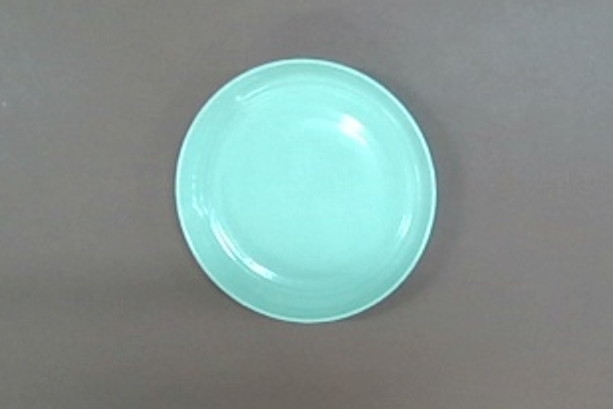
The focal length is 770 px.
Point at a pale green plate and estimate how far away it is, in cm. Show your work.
Location: (308, 191)
Edges: (305, 60), (305, 322)
Span in the image = 322 - 60 = 262 px
Physical span: about 19.8 cm
Distance from the camera = focal length * physical span / span in the image = 770 * 19.8 / 262 = 58.2 cm
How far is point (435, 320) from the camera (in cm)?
62.4
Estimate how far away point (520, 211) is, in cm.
60.2
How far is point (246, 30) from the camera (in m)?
0.582
